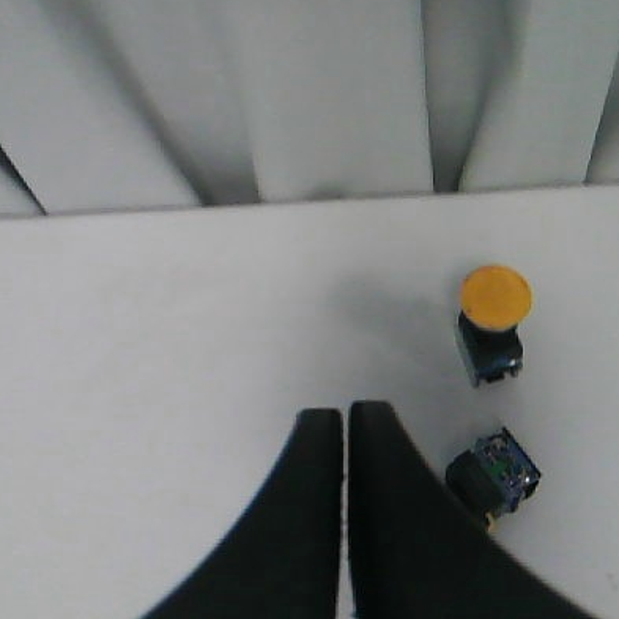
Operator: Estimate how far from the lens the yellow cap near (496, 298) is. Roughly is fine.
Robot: around 41 cm
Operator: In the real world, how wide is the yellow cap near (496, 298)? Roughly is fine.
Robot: around 4 cm
